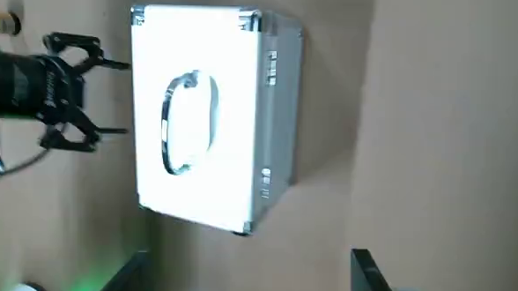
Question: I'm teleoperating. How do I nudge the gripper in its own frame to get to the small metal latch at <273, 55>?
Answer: Right: 0.8 cm, up: 11.4 cm, forward: 23.2 cm

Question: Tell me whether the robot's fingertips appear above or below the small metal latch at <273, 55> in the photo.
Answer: Below

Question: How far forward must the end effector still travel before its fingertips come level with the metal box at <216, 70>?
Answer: ~20.9 cm

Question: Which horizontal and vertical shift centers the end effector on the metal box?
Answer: Left: 5.1 cm, up: 9.7 cm

